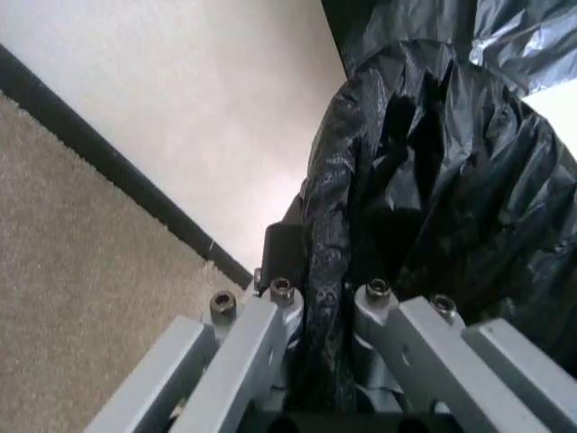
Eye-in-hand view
**Quick one: depth of the surface at 124,51, in cm? A rough figure will do.**
Maybe 34 centimetres.

**Tell me how far it is between the surface at 407,348 and the surface at 124,51. In cm, please. A rough figure will do.**
About 38 centimetres.

**Find the distance between the surface at 349,140 and the camera. In cm, please. A rough figure will do.**
Maybe 11 centimetres.

